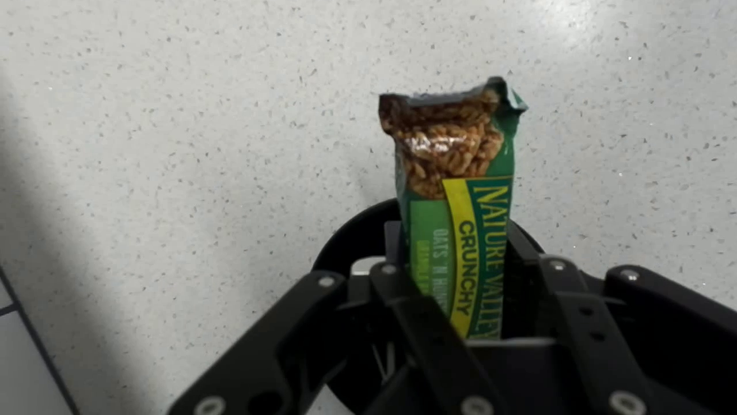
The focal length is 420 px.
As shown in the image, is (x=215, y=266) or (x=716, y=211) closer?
(x=716, y=211)

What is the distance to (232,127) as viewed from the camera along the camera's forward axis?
263 millimetres

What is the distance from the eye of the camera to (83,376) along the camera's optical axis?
31.0 cm

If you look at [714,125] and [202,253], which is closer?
[714,125]

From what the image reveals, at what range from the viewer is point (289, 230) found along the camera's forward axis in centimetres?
26.7

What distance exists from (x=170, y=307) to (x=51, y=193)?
0.11 meters

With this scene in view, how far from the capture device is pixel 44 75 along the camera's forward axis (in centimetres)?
27.7

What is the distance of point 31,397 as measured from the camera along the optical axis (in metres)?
0.29

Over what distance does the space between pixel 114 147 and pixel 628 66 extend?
312 mm

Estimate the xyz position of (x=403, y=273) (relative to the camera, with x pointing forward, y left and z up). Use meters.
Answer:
(0.126, -0.010, -0.020)

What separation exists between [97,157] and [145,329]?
12.2 centimetres

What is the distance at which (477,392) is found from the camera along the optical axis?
7.4 cm

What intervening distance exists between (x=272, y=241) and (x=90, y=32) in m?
0.17

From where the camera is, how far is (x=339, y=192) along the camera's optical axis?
0.26 metres

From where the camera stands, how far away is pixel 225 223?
27.3 centimetres

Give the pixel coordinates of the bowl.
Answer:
(340, 242)

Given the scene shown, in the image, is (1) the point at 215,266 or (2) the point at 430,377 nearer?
(2) the point at 430,377

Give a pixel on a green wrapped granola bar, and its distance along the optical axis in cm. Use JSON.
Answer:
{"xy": [455, 155], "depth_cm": 14.3}

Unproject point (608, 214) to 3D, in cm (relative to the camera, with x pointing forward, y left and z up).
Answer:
(23.7, -13.3, -0.3)
